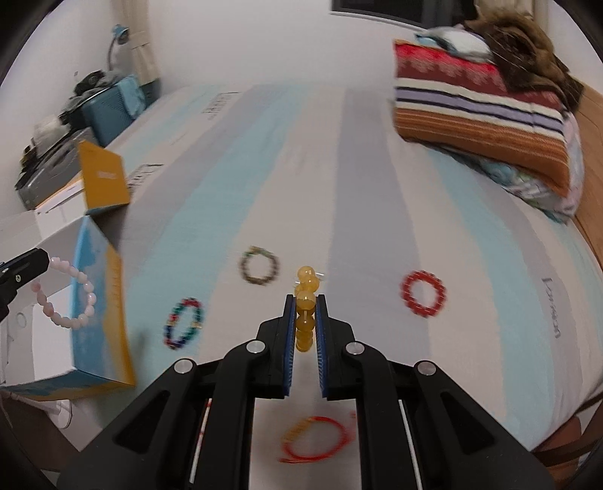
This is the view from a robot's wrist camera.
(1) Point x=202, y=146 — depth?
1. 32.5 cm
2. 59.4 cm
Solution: 2
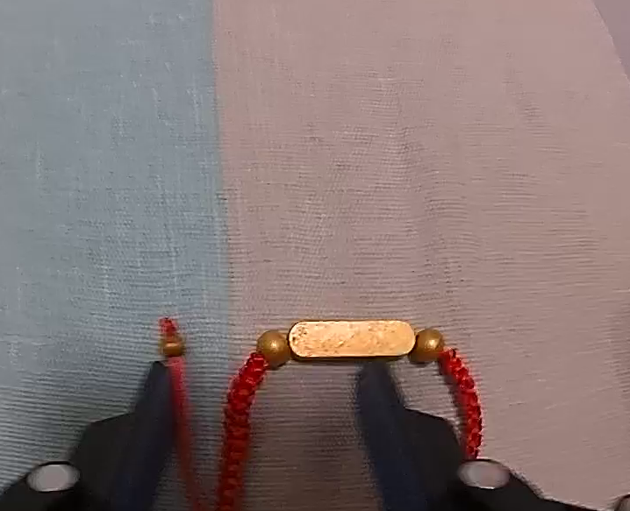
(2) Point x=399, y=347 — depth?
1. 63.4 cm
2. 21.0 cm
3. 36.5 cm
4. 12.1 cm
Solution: 4
